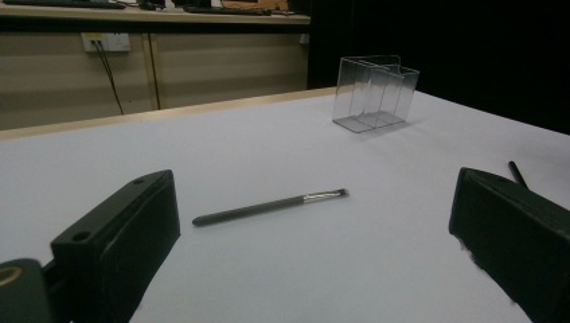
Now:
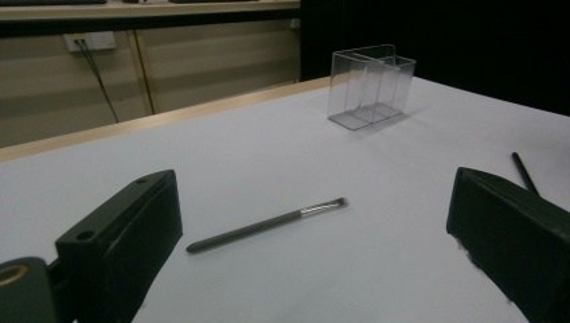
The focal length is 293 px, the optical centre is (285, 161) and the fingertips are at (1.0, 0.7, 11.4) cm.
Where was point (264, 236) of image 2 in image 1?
[267, 216]
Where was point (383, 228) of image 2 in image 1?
[383, 218]
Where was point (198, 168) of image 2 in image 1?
[202, 156]
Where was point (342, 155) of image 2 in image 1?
[344, 153]
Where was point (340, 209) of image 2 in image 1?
[341, 198]
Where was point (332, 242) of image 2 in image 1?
[333, 226]
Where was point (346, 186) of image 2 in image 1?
[347, 179]
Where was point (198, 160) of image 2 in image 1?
[203, 150]
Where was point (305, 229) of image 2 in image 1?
[307, 214]
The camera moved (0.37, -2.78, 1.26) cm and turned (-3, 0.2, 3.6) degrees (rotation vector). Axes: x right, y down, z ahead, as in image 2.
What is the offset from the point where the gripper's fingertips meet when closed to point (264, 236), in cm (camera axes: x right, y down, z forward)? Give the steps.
In image 1: (267, 216)
Lens distortion: small
Corrected for the turn = (267, 216) rotated by (3, -0.2, -3.6) degrees = (269, 201)
Parallax in y = 201 - 236 = -35 px
Pixels from centre = 201 - 161 = 40 px
Depth = (focal length × move down - pixels from centre × move ahead) / parallax = (293 × (-2.78) - 40 × 1.26) / (-35) = (-814.54 - 50.4) / (-35) = -864.94 / (-35) = 24.7 cm
Right of the camera = (x - centre x) × depth / focal length = (264 - 285) × 24.7 / 293 = -1.8 cm
Down from the camera = (y - centre y) × depth / focal length = (236 - 161) × 24.7 / 293 = 6.3 cm
Offset = (right, down, depth) - fingertips = (-1.8, 6.3, 24.7) - (1.0, 0.7, 11.4) = (-2.8, 5.6, 13.3) cm
Is that point where the fingertips would close? no
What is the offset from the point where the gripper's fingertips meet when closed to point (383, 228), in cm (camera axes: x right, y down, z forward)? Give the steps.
In image 1: (383, 218)
Lens distortion: small
Corrected for the turn = (383, 218) rotated by (3, -0.2, -3.6) degrees = (384, 196)
Parallax in y = 196 - 228 = -32 px
Pixels from centre = 196 - 161 = 35 px
Depth = (focal length × move down - pixels from centre × move ahead) / parallax = (293 × (-2.78) - 35 × 1.26) / (-32) = (-814.54 - 44.1) / (-32) = -858.64 / (-32) = 26.8 cm
Right of the camera = (x - centre x) × depth / focal length = (383 - 285) × 26.8 / 293 = 9.0 cm
Down from the camera = (y - centre y) × depth / focal length = (228 - 161) × 26.8 / 293 = 6.1 cm
Offset = (right, down, depth) - fingertips = (9.0, 6.1, 26.8) - (1.0, 0.7, 11.4) = (8.0, 5.4, 15.4) cm
Is that point where the fingertips would close? no
